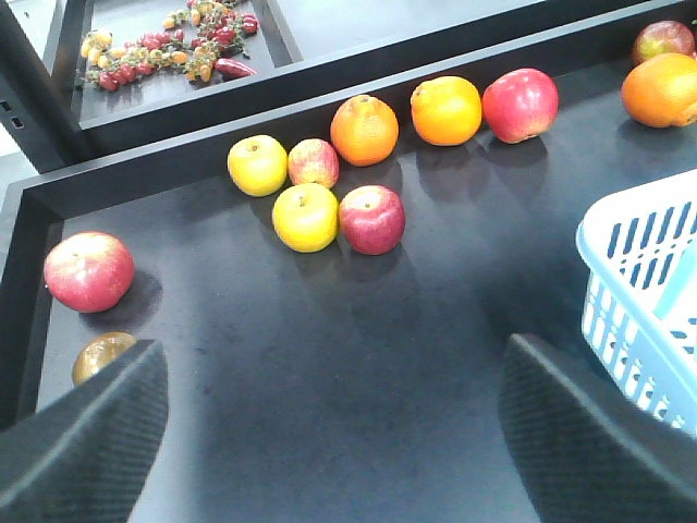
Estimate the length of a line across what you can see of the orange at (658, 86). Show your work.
Actual size ≈ 8.9 cm
Edges: (658, 55), (658, 126)
Apparent size = 126 − 55 = 71 px
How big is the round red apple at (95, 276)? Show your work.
Actual size ≈ 9.4 cm
Edges: (61, 242), (119, 300)
Apparent size = √((119 − 61)² + (300 − 242)²) = 82 px
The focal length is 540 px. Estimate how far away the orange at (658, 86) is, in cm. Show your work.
Depth = focal length × actual size ÷ apparent size = 540 × 8.9 ÷ 71 = 67.7 cm
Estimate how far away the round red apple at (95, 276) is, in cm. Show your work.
Depth = focal length × actual size ÷ apparent size = 540 × 9.4 ÷ 82 = 61.9 cm
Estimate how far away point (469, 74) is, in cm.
78.5
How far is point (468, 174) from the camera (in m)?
0.717
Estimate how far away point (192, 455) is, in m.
0.511
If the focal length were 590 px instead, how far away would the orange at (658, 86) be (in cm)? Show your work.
Depth = focal length × actual size ÷ apparent size = 590 × 8.9 ÷ 71 = 74.0 cm
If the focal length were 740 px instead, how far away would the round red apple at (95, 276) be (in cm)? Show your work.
Depth = focal length × actual size ÷ apparent size = 740 × 9.4 ÷ 82 = 84.8 cm
